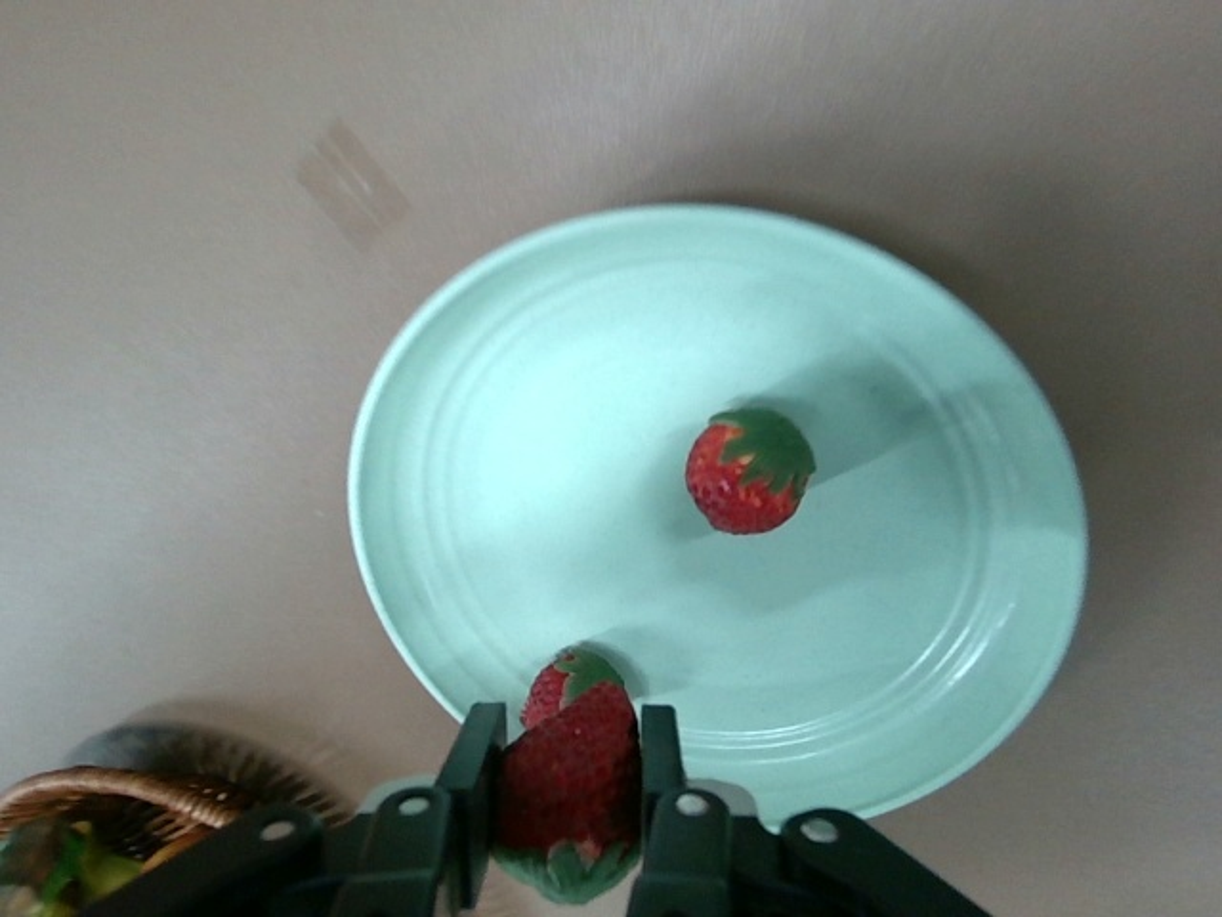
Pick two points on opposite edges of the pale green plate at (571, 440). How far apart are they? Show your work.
Actual size ≈ 18.8 cm
Opposite edges: (371, 381), (1076, 621)
Size in pixels = sqrt((1076 - 371)^2 + (621 - 381)^2) = 745 px
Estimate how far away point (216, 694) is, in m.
0.31
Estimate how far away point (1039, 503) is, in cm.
17.6
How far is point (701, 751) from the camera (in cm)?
24.9
